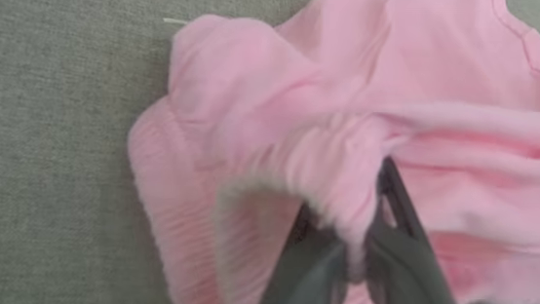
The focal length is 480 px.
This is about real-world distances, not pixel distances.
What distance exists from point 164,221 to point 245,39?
0.247 feet

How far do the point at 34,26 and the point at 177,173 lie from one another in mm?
71

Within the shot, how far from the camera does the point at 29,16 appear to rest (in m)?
0.174

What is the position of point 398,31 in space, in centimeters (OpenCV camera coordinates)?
(6.8, -6.5, 24.6)

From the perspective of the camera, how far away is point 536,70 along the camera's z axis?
29.9cm

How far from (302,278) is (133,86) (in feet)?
0.418

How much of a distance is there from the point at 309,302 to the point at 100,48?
142 mm

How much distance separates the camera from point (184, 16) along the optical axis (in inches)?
7.89

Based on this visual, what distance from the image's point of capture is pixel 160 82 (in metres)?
0.186

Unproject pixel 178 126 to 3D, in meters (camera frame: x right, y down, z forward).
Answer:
(-0.032, -0.009, 0.174)

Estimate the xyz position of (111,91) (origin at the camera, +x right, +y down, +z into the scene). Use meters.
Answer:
(-0.055, -0.022, 0.177)

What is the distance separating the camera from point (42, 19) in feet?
0.576

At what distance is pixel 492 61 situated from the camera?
27.8 cm

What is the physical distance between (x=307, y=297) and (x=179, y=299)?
95 millimetres

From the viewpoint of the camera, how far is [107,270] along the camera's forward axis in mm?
158

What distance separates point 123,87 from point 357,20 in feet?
0.386

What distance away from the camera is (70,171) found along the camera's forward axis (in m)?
0.163

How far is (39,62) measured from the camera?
0.170 metres
